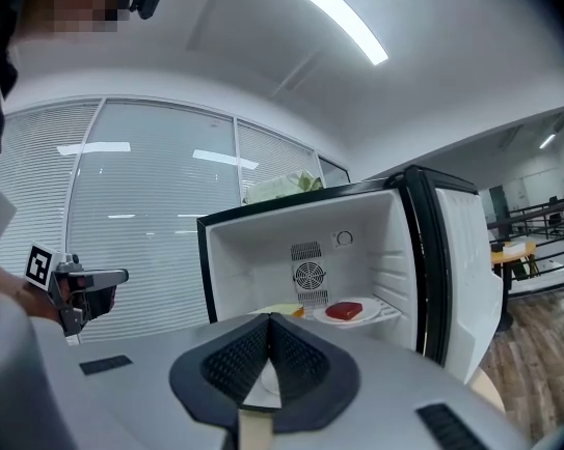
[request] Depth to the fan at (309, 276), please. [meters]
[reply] Close to 0.450 m.
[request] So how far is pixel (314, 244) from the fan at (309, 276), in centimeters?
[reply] My estimate is 9.8 cm.
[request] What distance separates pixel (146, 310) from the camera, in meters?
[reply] 0.588 m, roughly.
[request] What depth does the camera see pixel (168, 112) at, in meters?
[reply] Roughly 0.927 m from the viewpoint.
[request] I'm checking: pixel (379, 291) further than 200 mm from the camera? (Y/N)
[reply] Y
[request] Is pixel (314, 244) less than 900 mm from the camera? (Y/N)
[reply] Y
